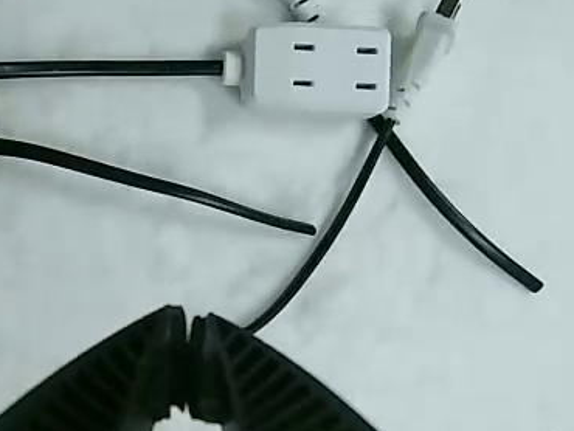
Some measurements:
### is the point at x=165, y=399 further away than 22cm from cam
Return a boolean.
False

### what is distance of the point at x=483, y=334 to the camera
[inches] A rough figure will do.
It's 11in away.

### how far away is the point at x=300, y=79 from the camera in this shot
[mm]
Its depth is about 234mm.

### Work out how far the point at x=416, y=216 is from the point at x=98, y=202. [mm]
That's roughly 118mm.

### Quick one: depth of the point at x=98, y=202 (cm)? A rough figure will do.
Roughly 23cm.

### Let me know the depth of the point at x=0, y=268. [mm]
I'd say 222mm.

